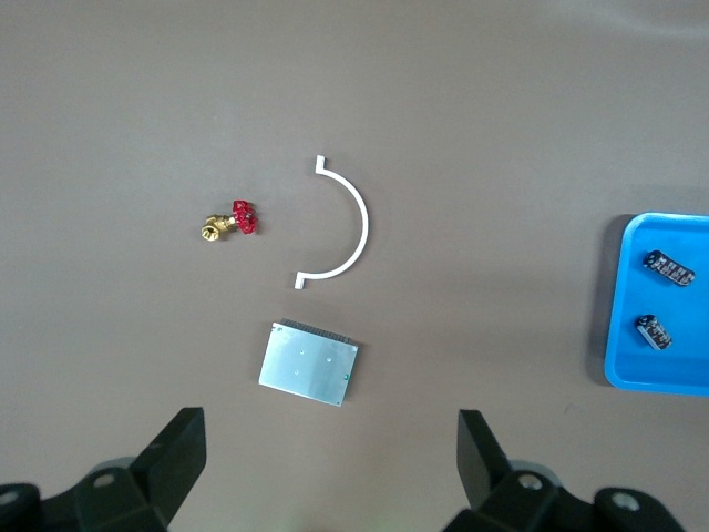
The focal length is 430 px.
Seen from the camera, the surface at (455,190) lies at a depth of 25 inches.
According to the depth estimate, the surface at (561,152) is 25 inches from the camera.
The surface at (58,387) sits 27 inches from the camera.
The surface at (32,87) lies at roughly 25 inches from the camera.
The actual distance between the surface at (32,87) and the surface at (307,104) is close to 16 inches.
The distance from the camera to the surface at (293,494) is 28 inches.
